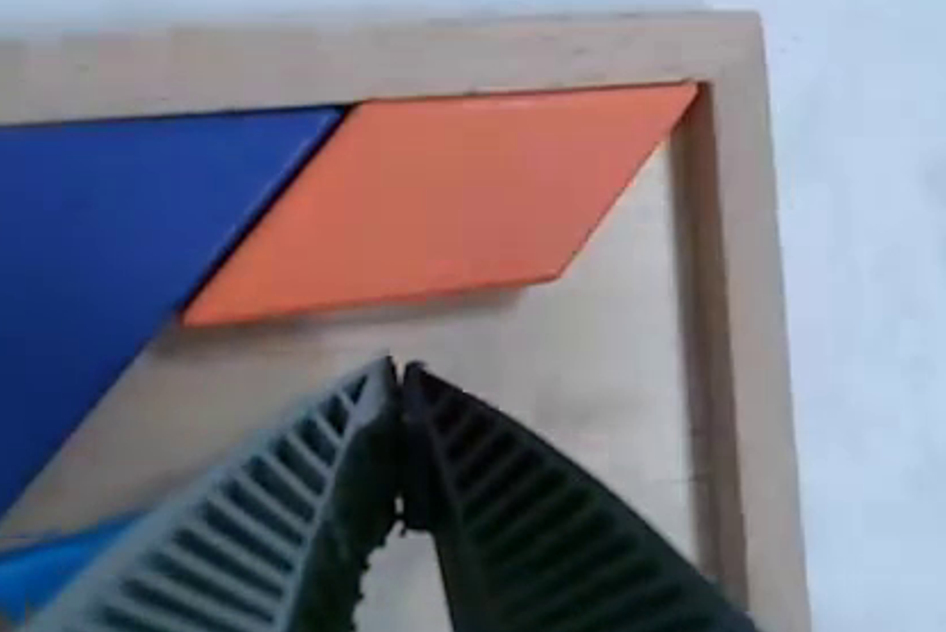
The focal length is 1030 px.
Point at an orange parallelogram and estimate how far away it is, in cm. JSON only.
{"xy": [443, 199], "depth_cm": 13.3}
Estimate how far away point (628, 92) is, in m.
0.14
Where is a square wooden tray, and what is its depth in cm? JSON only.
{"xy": [283, 51], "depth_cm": 12.9}
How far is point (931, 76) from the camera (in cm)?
17.3
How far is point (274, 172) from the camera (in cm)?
12.7
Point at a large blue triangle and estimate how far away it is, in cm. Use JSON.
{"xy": [55, 256], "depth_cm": 12.0}
